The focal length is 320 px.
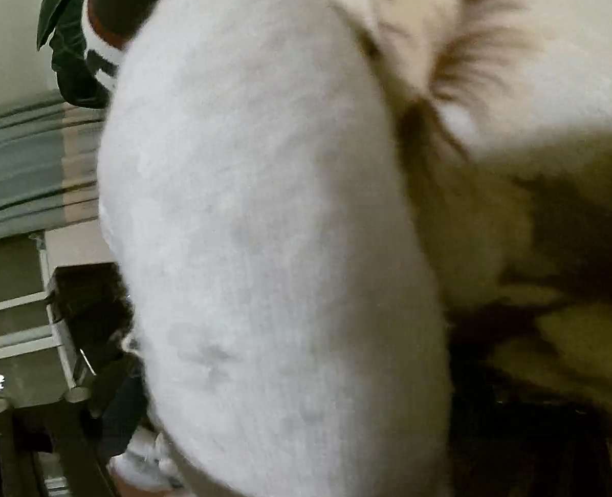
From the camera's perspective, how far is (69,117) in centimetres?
151.1

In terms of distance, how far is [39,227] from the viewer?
1297mm

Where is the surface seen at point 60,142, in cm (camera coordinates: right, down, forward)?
(-152.9, -66.2, 144.8)

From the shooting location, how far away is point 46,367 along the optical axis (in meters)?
1.32

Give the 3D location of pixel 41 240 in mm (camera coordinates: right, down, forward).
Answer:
(-1582, -39, 1407)

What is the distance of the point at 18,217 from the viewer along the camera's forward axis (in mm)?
1217

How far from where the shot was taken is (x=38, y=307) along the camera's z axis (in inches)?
54.52

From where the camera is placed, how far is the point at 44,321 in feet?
4.57

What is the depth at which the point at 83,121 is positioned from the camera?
156.8cm

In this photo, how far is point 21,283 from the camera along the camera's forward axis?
1.34m

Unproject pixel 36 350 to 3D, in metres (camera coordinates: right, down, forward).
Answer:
(-1.593, 0.622, 1.292)

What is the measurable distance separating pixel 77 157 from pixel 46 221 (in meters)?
0.45

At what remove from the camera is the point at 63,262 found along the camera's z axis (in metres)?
1.39
